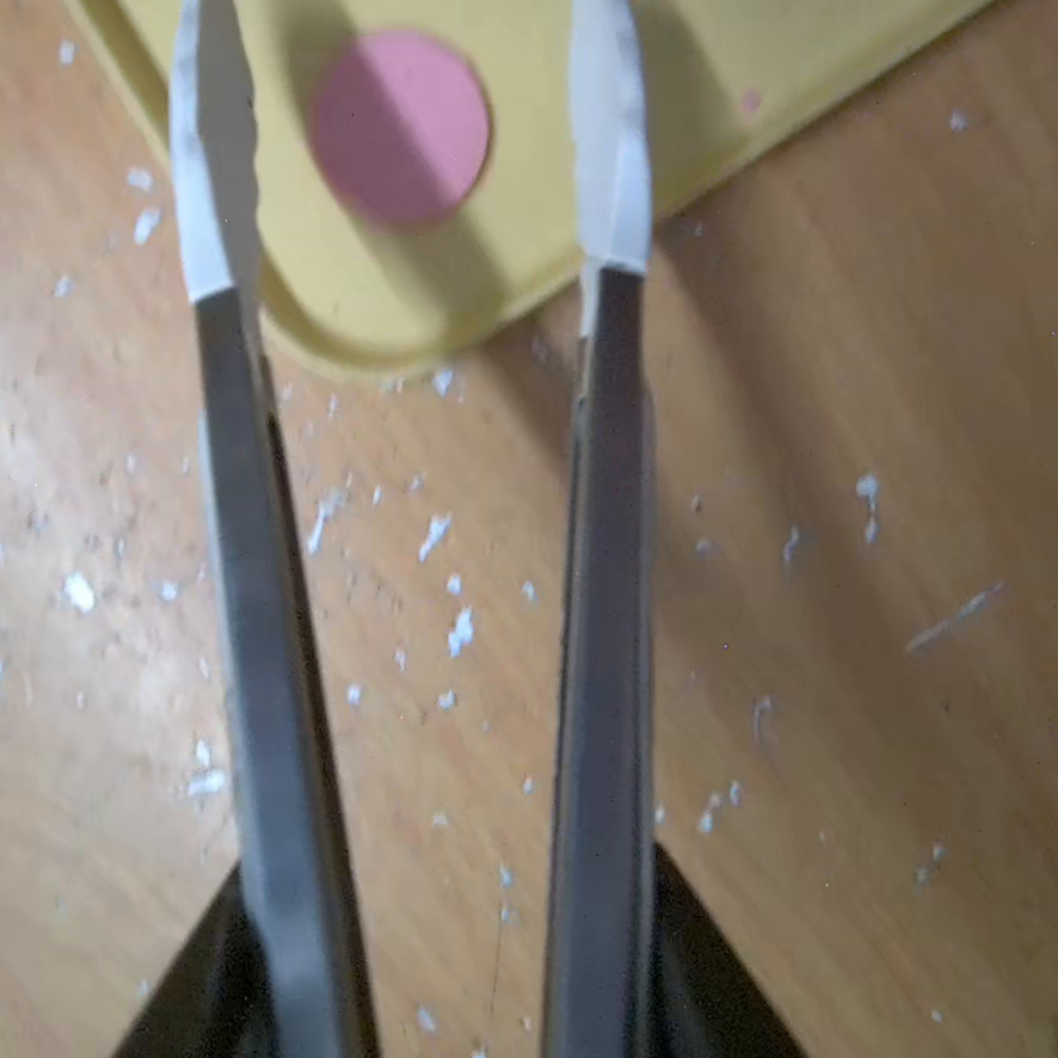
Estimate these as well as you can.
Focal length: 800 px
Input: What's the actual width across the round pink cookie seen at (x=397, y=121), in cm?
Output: 4.3 centimetres.
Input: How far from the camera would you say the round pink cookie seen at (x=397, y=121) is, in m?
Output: 0.195 metres.
